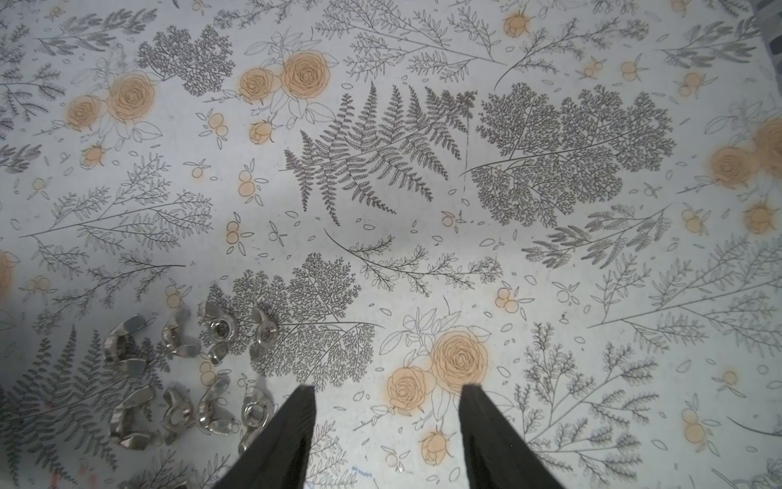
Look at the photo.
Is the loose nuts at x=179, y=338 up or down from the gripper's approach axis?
Move the gripper down.
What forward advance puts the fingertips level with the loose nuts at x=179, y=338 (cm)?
Close to 8.6 centimetres.
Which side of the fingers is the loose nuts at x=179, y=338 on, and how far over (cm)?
Probably 15.2 centimetres to the left.
